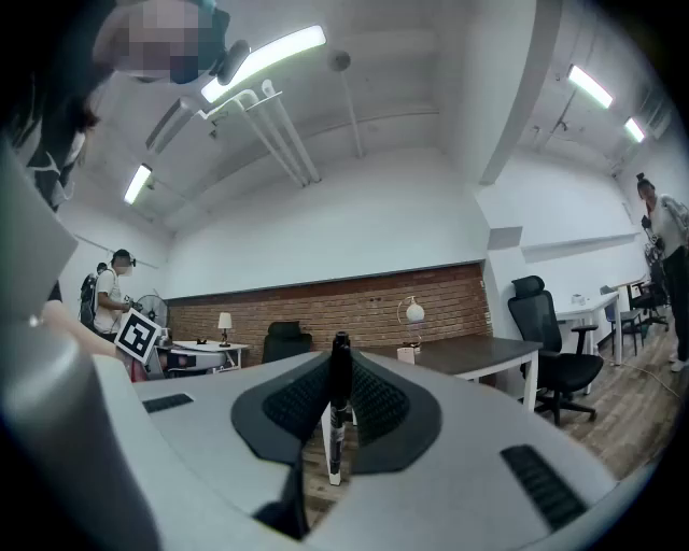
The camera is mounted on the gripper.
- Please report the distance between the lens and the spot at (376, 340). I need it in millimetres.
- 1432 mm
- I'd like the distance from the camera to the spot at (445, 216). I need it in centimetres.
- 145.7 cm
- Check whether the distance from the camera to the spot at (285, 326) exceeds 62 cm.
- yes
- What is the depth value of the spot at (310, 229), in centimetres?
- 180.4 cm
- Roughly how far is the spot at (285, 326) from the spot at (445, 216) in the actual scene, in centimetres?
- 194.1 cm
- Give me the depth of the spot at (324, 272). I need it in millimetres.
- 1607 mm
